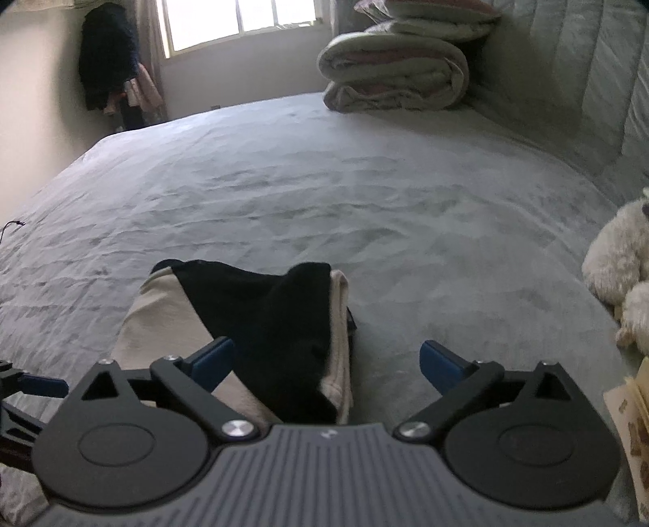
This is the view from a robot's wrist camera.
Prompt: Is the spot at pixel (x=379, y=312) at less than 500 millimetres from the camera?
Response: Yes.

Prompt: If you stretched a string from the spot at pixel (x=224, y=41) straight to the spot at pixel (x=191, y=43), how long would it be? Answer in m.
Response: 0.353 metres.

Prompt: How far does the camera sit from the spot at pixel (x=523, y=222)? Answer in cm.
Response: 34.0 centimetres.

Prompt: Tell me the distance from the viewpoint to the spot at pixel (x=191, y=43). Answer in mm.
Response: 1872 millimetres.

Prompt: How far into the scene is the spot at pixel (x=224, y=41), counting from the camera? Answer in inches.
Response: 72.4 inches.

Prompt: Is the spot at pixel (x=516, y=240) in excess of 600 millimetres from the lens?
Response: No.

